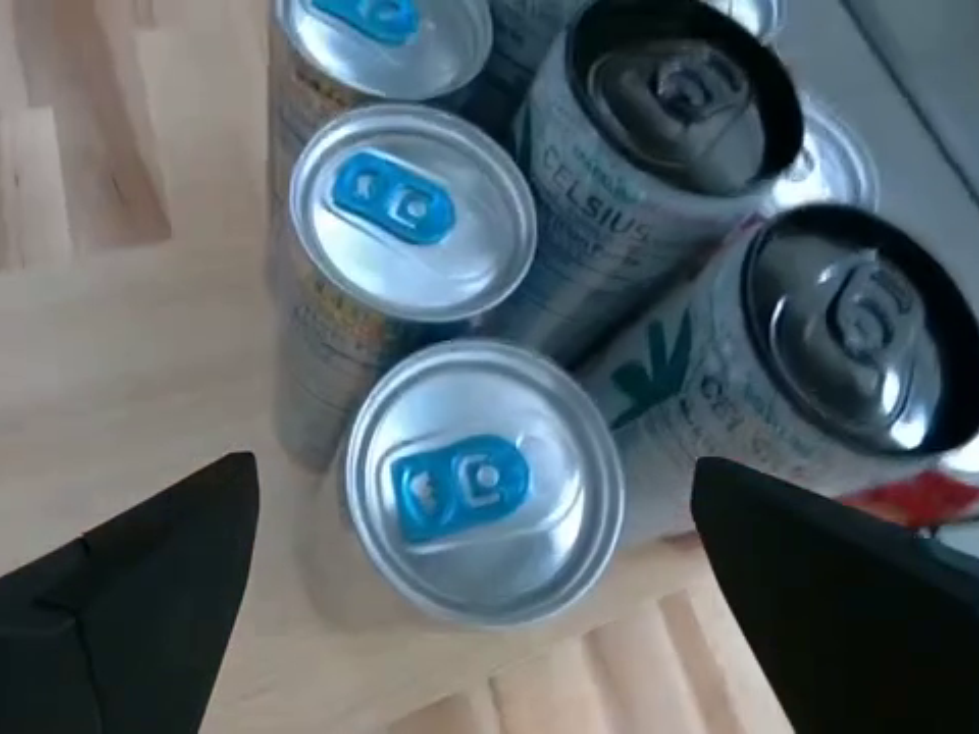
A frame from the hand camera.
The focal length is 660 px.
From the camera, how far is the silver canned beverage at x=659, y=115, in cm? Approx. 13.3 centimeters
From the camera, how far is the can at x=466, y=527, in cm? Approx. 11.5 centimeters
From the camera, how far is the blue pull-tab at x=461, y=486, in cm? Approx. 11.8 centimeters
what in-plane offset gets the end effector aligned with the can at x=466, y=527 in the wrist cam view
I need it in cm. Left: 0.4 centimeters / down: 1.1 centimeters
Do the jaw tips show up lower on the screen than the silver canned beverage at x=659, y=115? Yes
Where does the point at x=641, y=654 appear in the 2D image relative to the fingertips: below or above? Below
